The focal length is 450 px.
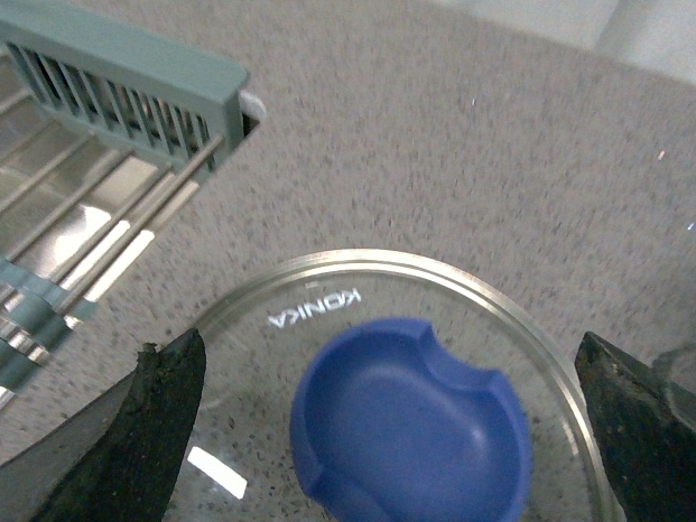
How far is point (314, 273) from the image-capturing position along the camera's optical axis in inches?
7.48

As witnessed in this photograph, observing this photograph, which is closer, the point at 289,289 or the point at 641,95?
the point at 289,289

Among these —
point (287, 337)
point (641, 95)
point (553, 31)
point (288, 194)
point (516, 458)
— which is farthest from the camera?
point (553, 31)

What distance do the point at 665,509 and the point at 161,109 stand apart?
31.7 cm

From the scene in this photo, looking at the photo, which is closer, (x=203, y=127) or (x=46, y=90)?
(x=203, y=127)

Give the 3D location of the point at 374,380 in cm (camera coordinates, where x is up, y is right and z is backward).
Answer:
(-3.1, 0.7, -11.5)

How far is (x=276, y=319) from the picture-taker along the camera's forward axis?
17.8 cm

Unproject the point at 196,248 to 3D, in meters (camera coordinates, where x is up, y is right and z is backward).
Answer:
(0.006, -0.067, -0.198)

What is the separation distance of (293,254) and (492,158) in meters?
0.130

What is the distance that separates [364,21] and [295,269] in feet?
0.755

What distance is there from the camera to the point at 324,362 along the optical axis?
0.112 m

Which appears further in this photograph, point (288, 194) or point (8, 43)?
point (8, 43)

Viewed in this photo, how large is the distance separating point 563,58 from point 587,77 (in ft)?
0.082

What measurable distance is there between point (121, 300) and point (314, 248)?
8.3cm

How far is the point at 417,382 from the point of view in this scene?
0.378 feet

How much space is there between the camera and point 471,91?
0.289 m

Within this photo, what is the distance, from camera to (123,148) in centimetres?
33.5

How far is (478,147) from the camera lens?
256 mm

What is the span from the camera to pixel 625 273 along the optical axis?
0.212 meters

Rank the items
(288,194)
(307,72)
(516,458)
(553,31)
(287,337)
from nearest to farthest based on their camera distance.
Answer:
(516,458), (287,337), (288,194), (307,72), (553,31)

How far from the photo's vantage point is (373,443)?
0.109 metres

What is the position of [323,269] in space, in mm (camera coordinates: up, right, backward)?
(-4, -11, -191)

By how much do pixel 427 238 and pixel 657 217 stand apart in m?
0.129
